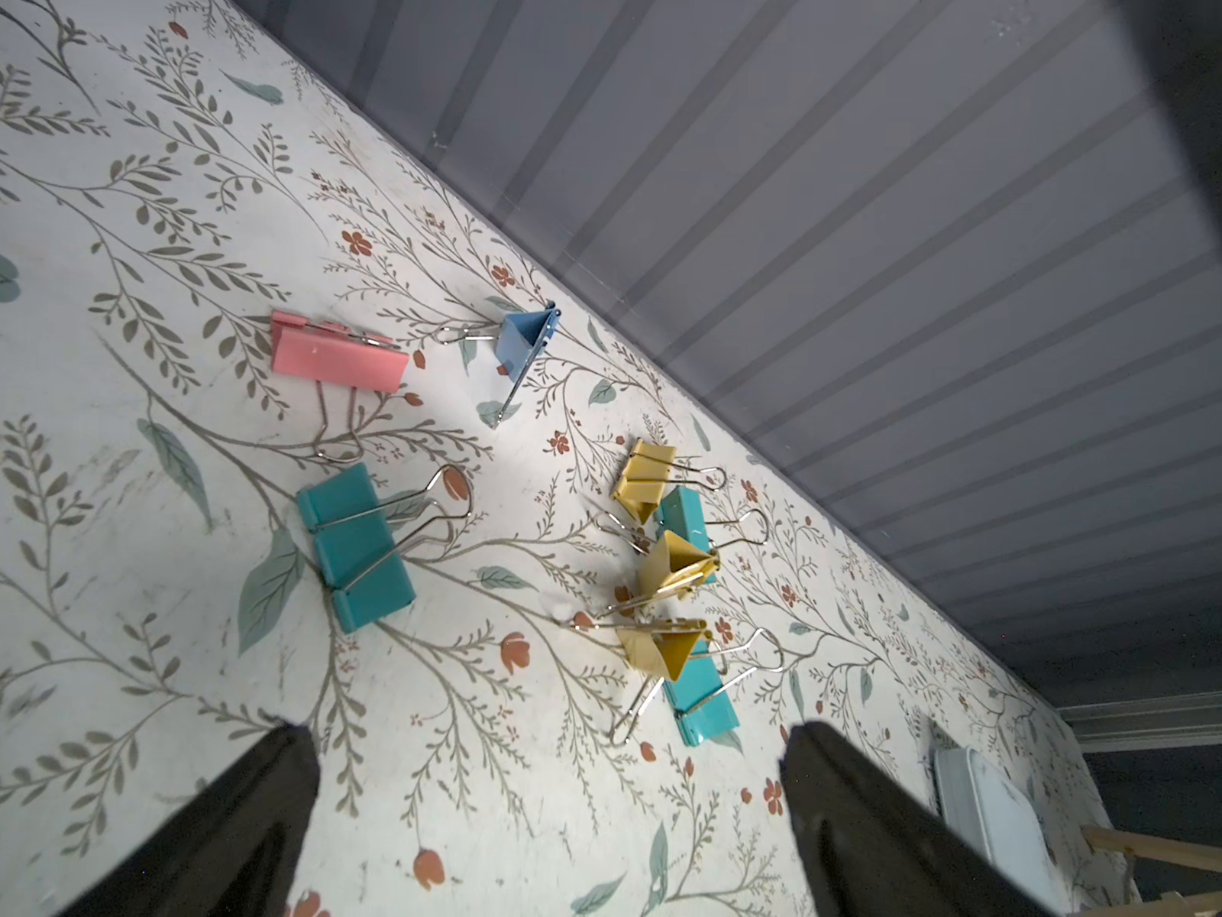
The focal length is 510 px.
The blue binder clip at pixel column 357, row 552 is the goal: which vertical direction on screen gets the pink binder clip at pixel column 322, row 351 there?

down

Moving the blue binder clip at pixel column 357, row 552 horizontally to reach the yellow binder clip at pixel column 643, row 479: right or left?

right

Looking at the blue binder clip at pixel column 357, row 552, would the yellow binder clip at pixel column 643, row 479 have to come closer to the camera or go farther from it to end up there?

closer

Which direction, right or left, would a robot push the yellow binder clip at pixel column 643, row 479 to get it to the pink binder clip at pixel column 322, row 351?

left

Robot gripper fingers open to 1 centimeter: is the pink binder clip at pixel column 322, row 351 narrow enough to fit between them?

nope

Against the yellow binder clip at pixel column 643, row 479 as a reference, what is the depth of the pink binder clip at pixel column 322, row 351 relative to the camera? Answer farther or closer.

closer

